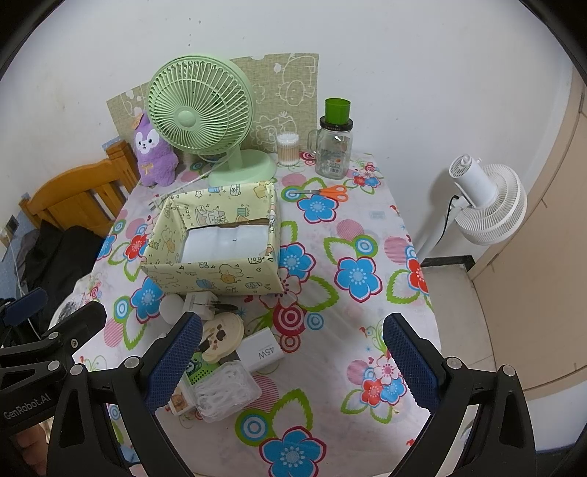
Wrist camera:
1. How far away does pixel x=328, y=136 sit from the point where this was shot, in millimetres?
428 millimetres
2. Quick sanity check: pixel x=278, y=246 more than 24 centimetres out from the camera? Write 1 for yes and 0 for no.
1
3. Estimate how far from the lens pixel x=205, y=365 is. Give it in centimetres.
27.5 centimetres
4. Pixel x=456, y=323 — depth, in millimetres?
978 millimetres
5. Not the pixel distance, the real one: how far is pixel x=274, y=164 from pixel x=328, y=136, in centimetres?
16.9 centimetres
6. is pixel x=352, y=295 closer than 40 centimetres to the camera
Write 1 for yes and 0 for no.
1
